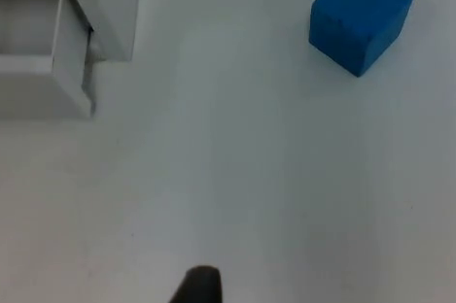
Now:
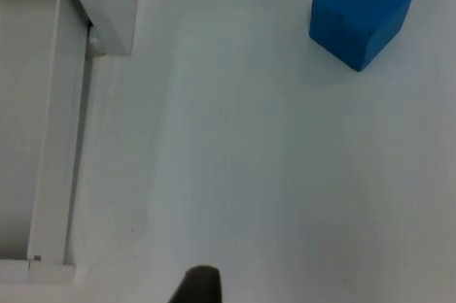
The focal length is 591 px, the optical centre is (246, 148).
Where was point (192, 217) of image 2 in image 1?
[191, 221]
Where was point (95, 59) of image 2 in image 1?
[95, 65]
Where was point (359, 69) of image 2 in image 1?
[358, 74]
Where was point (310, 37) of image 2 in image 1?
[310, 43]
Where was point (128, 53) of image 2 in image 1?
[129, 59]
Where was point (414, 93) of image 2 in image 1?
[414, 98]
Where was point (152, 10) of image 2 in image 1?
[152, 15]
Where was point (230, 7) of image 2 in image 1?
[230, 12]
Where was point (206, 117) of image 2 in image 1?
[206, 123]
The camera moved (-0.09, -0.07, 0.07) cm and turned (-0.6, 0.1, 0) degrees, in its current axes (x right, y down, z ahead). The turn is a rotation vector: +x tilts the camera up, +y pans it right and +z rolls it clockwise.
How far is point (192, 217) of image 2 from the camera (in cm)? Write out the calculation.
In image 1: (191, 221)
Lens distortion: small
Without the rotation = (191, 221) rotated by (0.6, -0.1, 0) degrees = (190, 215)
Disparity in x = 190 - 192 = -2 px, too small to triangulate
Depth ~ 40.6 cm
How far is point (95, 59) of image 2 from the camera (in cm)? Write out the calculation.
In image 1: (95, 65)
Lens distortion: small
Without the rotation = (95, 65) rotated by (0.6, -0.1, 0) degrees = (94, 59)
Disparity in x = 94 - 95 = -1 px, too small to triangulate
Depth ~ 45.5 cm
